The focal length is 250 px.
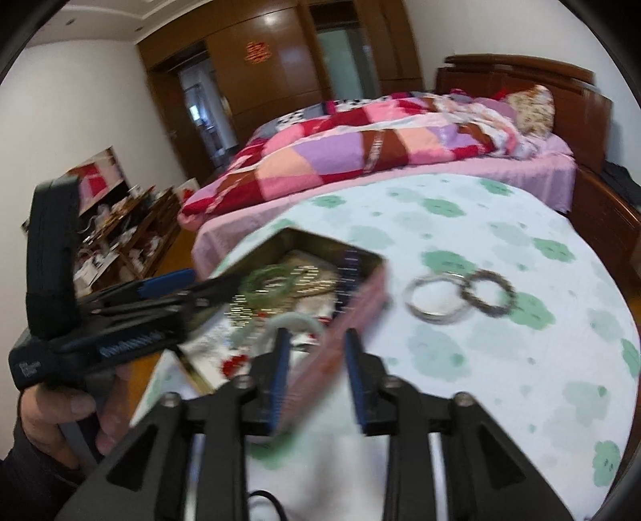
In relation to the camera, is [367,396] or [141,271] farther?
[141,271]

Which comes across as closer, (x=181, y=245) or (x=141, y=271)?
(x=141, y=271)

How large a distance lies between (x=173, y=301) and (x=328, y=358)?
12.0cm

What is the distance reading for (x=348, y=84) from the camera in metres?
2.940

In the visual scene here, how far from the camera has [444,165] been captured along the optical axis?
30.60 inches

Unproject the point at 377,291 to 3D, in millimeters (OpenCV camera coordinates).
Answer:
(58, 16, 215)

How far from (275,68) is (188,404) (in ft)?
11.146

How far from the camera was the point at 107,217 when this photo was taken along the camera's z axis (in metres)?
1.273

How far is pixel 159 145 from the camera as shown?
2346mm

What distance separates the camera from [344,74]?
9.263 feet

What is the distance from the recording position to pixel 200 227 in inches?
36.41

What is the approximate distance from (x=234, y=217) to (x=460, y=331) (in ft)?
2.667

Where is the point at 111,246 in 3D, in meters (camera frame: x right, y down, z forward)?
(-1.427, -0.194, 1.293)

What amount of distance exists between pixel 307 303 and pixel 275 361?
0.167m

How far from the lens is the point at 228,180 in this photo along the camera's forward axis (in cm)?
91.0

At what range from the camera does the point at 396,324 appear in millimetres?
219

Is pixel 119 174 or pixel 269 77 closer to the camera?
pixel 119 174
